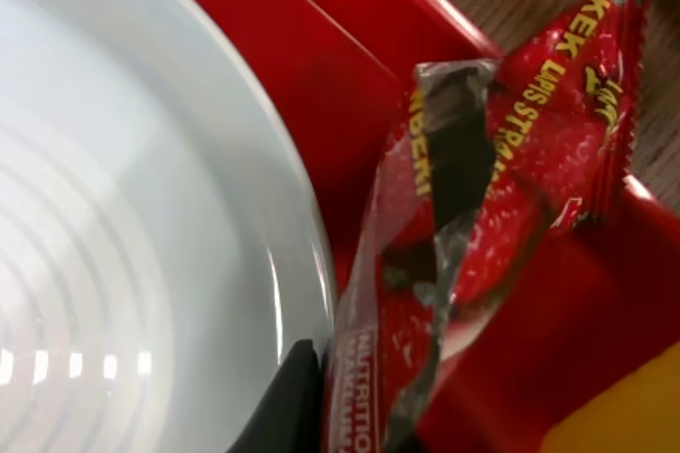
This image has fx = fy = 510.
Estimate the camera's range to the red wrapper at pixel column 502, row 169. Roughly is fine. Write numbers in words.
Two inches
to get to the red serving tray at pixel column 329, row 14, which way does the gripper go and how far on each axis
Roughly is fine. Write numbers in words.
Zero inches left, two inches up, two inches forward
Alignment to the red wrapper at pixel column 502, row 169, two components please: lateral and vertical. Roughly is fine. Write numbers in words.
One inch right, two inches up
